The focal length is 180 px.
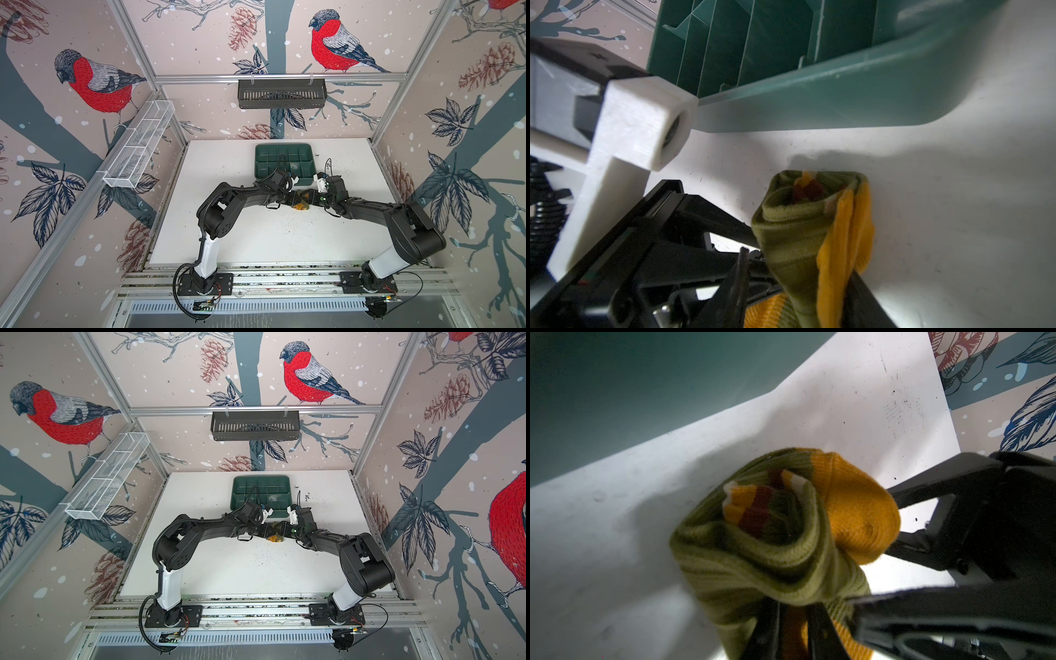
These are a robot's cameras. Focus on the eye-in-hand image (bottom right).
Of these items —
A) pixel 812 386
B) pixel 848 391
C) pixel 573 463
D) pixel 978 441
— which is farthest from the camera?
pixel 978 441

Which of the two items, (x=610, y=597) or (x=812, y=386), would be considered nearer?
(x=610, y=597)

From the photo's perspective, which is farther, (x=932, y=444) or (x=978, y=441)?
(x=978, y=441)

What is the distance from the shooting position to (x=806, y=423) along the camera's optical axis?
5.57 inches

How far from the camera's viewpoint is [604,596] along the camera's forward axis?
0.237 feet

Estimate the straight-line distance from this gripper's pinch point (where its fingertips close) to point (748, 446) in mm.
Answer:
83

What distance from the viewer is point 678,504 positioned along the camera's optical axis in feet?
0.289

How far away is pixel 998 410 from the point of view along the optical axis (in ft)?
1.239

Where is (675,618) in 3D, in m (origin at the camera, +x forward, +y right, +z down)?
(0.086, -0.054, 0.055)

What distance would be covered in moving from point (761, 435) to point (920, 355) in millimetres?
359

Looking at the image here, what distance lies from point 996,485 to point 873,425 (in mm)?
129

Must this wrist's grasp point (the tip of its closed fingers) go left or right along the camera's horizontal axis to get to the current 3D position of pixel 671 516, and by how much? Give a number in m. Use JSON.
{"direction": "left", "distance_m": 0.056}

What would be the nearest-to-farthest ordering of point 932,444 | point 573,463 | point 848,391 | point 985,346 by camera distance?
point 573,463 < point 848,391 < point 932,444 < point 985,346

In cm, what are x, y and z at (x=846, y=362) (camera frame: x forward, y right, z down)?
(18.2, 5.4, -12.0)

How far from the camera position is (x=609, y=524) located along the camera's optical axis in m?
0.074

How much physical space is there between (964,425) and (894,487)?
1.614 ft

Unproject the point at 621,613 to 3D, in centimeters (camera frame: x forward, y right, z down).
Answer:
(7.5, -6.9, 4.6)

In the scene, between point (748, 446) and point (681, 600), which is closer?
point (681, 600)

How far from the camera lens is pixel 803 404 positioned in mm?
141

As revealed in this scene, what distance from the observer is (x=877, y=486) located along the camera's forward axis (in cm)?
9.1

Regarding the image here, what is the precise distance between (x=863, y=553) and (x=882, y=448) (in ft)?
0.493

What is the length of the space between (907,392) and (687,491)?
12.11 inches

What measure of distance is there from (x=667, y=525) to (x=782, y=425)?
3.44 inches

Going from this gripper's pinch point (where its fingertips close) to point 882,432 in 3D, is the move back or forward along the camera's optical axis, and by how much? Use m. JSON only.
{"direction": "forward", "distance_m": 0.117}

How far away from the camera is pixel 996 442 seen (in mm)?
405

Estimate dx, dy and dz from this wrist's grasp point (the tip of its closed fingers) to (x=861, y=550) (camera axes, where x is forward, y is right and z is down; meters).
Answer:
(0.001, 0.037, -0.023)

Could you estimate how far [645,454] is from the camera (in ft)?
0.267
